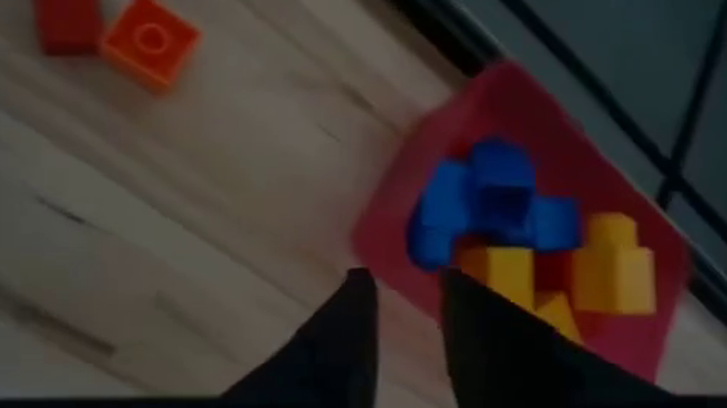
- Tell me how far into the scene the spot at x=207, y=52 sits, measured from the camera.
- The depth is 25.0 centimetres.
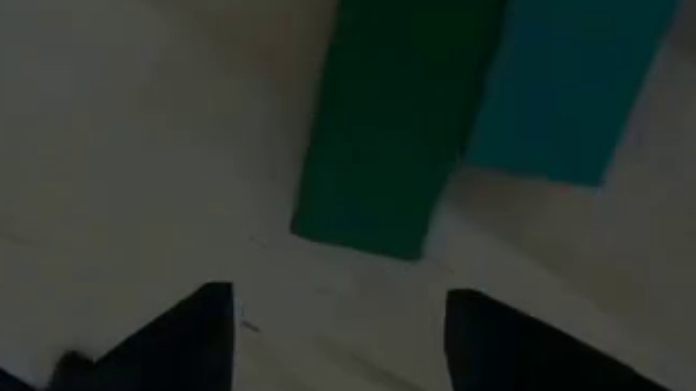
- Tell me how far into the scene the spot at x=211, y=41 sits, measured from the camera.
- The depth is 12.2 centimetres.
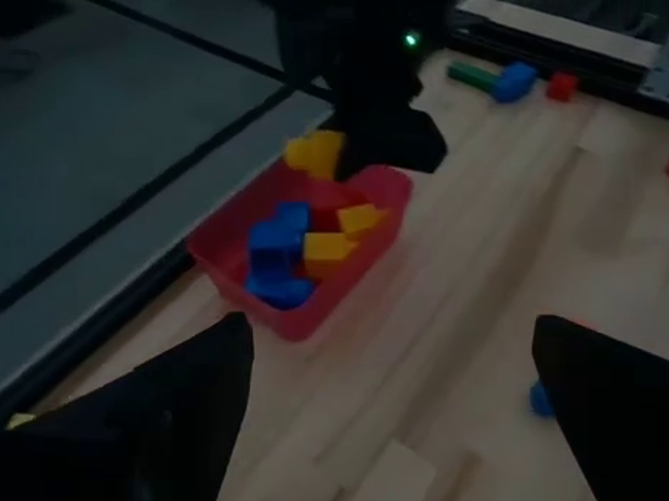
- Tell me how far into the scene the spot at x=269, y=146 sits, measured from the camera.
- The depth is 196.2 centimetres.
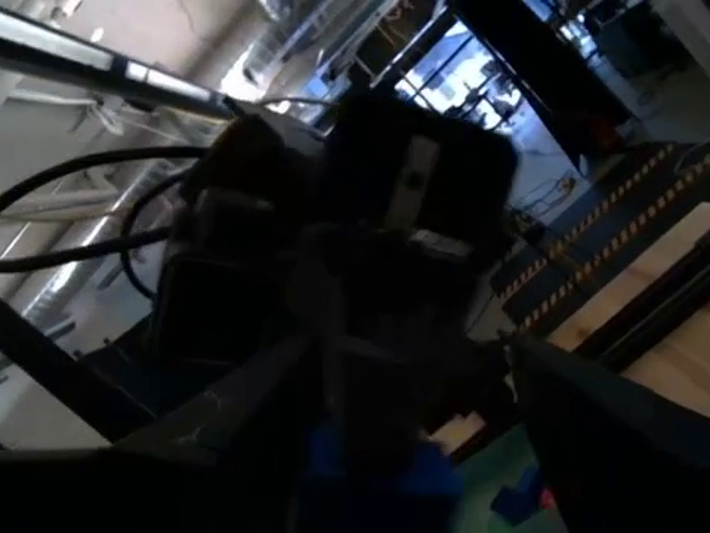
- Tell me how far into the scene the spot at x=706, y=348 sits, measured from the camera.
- The depth is 48.5 centimetres.
